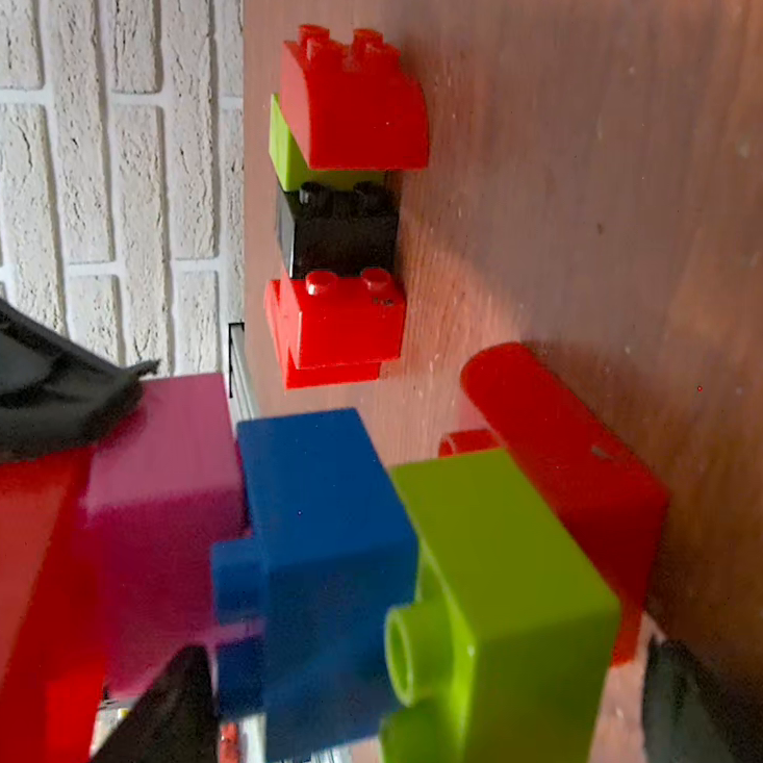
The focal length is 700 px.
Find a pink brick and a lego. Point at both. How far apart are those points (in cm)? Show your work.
Pink brick: pixel (168, 499), depth ≈ 9.7 cm
Lego: pixel (320, 568), depth ≈ 8.5 cm
Gap in the image plane ≈ 2.3 cm
Depth gap = 9.7 - 8.5 = 1.2 cm
Total distance = sqrt(gap in the image plane^2 + depth gap^2) = sqrt(2.3^2 + 1.2^2) = 2.6 cm
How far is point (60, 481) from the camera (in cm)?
10.0
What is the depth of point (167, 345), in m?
0.69
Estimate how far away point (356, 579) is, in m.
0.09
